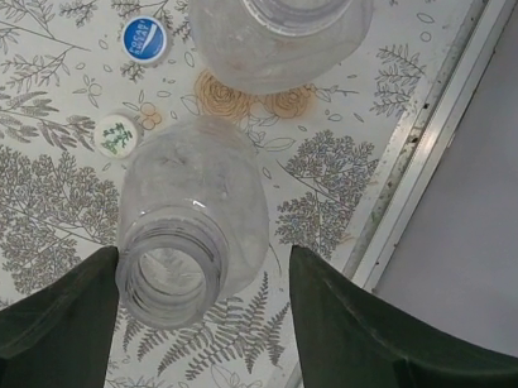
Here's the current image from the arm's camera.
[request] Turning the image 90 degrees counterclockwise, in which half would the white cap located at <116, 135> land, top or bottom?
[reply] bottom
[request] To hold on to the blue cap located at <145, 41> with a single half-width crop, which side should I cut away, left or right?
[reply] right
